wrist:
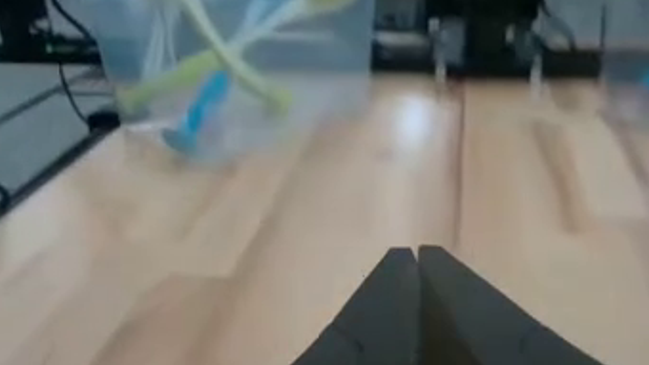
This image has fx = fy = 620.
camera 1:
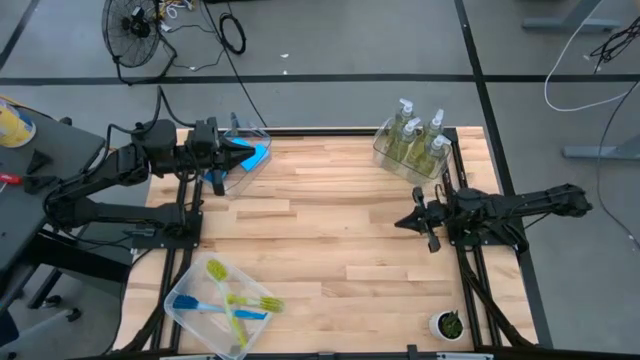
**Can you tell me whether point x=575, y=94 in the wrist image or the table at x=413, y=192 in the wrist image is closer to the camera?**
The table at x=413, y=192 in the wrist image is closest.

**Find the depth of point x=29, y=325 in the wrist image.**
Close to 359 millimeters.

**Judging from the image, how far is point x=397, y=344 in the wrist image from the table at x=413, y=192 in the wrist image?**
Just about 411 millimeters.

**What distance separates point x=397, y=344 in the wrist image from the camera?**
Maybe 69 millimeters.

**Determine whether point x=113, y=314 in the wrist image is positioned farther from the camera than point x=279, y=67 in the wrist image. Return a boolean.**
false

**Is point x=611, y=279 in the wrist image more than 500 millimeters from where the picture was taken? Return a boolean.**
false

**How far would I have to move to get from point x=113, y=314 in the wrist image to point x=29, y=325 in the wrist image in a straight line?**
Around 46 millimeters, point to point.

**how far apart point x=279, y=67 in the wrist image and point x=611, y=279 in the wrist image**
Roughly 320 millimeters.

